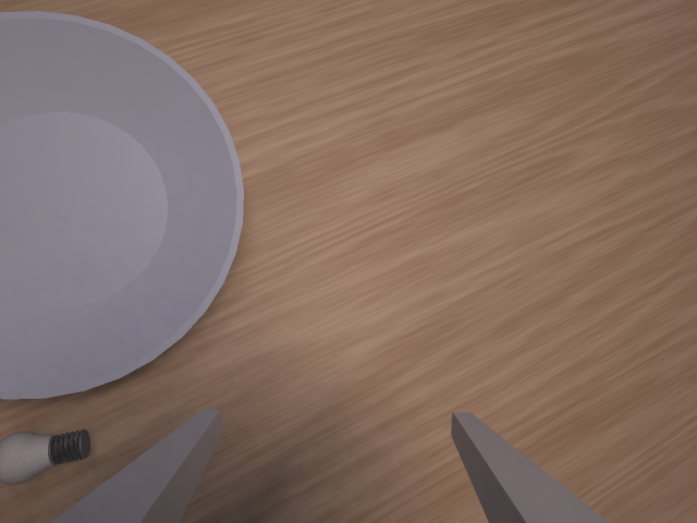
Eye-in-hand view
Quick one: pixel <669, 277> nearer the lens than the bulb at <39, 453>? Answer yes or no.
No
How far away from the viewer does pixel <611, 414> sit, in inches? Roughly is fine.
10 in
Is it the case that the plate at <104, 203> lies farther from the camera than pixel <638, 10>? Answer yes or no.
No
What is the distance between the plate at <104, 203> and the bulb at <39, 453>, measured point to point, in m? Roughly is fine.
0.11 m
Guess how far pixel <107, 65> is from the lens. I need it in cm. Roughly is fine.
21 cm
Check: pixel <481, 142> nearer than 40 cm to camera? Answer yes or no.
Yes
